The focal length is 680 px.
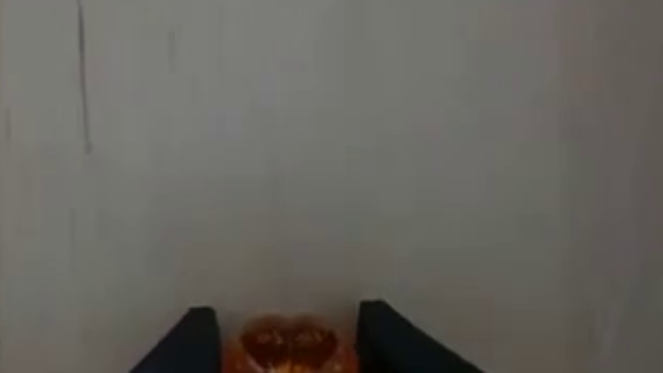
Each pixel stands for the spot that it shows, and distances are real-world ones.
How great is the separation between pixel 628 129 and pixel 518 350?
1.46 inches

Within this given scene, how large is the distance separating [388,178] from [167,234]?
0.035 m

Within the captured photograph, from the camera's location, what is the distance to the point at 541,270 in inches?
4.29

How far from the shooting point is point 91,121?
10.1 centimetres

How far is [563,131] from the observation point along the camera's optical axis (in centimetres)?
11.0

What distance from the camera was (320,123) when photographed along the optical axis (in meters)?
0.106

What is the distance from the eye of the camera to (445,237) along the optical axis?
0.352 ft

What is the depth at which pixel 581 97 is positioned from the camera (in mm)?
111

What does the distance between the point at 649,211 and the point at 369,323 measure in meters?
0.046

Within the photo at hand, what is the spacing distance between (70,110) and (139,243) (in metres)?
0.023

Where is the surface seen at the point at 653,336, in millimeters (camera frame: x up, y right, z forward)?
(-23, 47, 111)

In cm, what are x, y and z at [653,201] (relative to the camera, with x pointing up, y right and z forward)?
(-0.2, 4.7, 11.2)

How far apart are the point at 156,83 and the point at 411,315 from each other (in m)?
0.052

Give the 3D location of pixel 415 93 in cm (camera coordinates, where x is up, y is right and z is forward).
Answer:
(1.4, 1.2, 10.8)

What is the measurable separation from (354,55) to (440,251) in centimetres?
3.2

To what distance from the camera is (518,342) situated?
108 millimetres

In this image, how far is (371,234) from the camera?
10.6cm

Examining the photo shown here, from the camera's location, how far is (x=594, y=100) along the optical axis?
11.1cm
